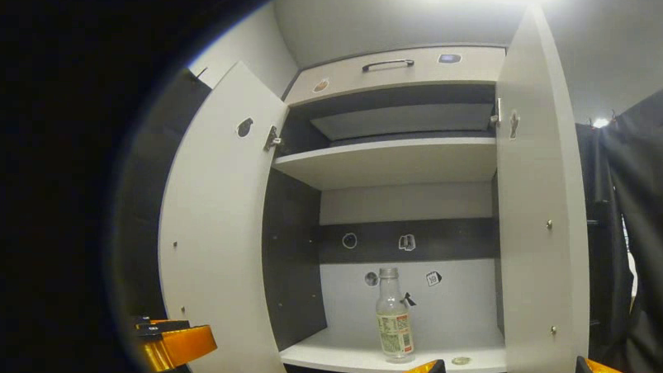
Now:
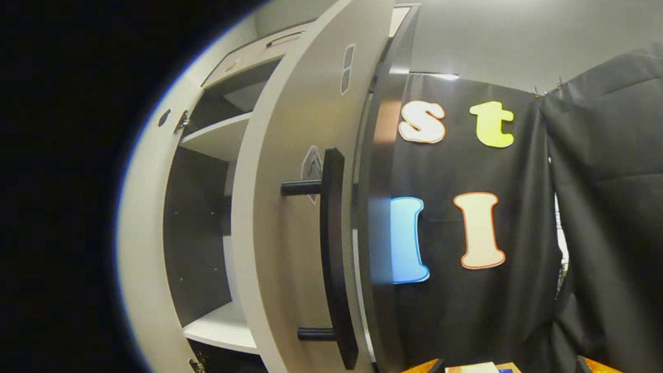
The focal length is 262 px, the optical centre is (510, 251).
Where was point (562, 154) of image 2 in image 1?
[627, 184]
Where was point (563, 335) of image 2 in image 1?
[636, 349]
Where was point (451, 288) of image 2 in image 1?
hidden
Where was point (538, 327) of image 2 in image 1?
[615, 343]
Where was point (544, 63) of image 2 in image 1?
[593, 95]
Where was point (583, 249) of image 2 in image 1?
[654, 270]
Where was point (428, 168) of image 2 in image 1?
hidden
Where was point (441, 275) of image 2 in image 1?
hidden
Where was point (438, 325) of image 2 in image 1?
hidden
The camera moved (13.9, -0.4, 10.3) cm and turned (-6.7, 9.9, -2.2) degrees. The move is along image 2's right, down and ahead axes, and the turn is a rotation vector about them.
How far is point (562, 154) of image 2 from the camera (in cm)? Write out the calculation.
Same point in image 1: (627, 184)
Lens distortion: too large to triangulate
Depth by eye ≈ 95.4 cm
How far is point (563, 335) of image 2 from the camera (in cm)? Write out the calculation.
Same point in image 1: (636, 349)
Lens distortion: too large to triangulate
Depth by eye ≈ 100.4 cm
